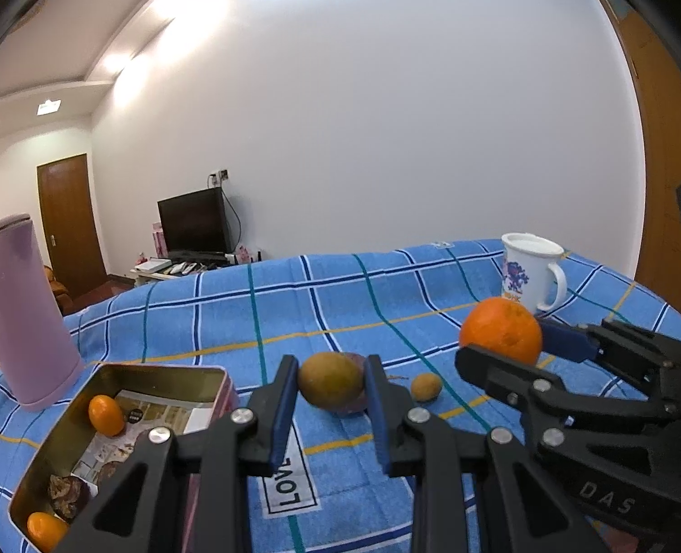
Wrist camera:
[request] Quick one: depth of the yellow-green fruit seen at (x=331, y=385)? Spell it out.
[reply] ten centimetres
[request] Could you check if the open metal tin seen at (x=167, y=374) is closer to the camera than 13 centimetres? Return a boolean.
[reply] false
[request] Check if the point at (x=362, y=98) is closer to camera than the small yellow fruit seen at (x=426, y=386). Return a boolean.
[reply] false
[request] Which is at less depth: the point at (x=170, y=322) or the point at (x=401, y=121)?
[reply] the point at (x=170, y=322)
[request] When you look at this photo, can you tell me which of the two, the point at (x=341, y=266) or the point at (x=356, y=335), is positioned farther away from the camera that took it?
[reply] the point at (x=341, y=266)
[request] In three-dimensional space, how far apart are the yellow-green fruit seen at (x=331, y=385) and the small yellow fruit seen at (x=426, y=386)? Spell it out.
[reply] thirteen centimetres
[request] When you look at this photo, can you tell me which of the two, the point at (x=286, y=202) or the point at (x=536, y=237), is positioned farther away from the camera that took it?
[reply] the point at (x=286, y=202)
